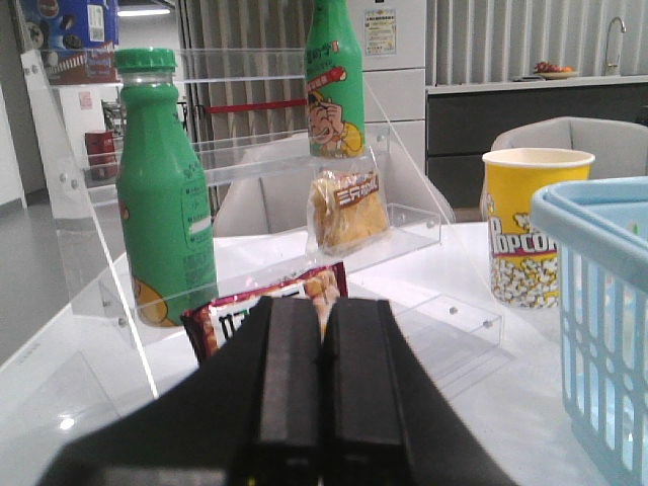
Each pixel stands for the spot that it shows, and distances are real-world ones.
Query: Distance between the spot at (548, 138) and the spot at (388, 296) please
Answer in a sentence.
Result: It's about 27.8 inches.
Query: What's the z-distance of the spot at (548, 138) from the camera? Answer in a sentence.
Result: The depth is 44.9 inches.
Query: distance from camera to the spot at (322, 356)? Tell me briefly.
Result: Roughly 3.7 inches from the viewpoint.
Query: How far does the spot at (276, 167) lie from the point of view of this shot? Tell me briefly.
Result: Somewhere near 20.1 inches.
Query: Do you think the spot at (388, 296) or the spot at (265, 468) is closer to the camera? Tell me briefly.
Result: Closer: the spot at (265, 468)
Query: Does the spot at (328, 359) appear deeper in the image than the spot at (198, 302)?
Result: No
